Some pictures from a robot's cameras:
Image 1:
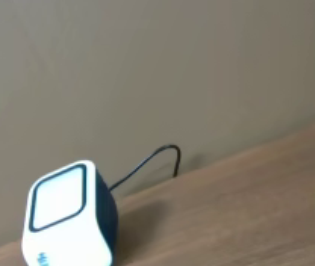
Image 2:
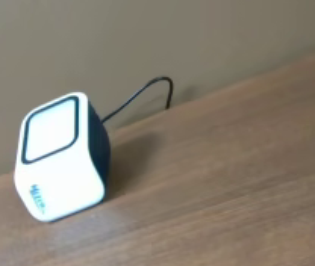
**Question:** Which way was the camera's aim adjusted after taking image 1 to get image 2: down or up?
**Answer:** Down.

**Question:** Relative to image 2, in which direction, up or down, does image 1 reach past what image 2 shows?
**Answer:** Up.

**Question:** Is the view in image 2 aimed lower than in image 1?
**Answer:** Yes.

